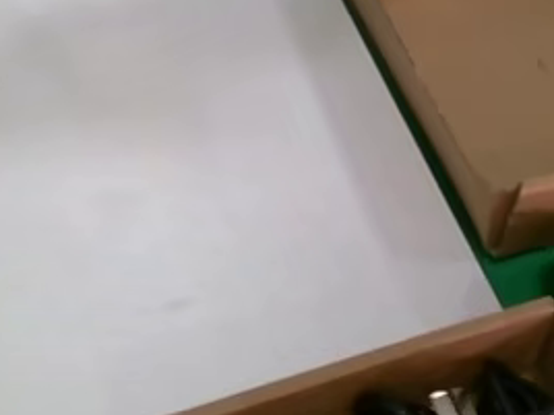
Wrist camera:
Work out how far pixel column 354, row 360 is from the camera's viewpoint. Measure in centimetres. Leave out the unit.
29.6
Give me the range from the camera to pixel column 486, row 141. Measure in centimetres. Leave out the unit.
43.9
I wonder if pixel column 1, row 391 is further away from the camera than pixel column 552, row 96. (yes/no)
No.
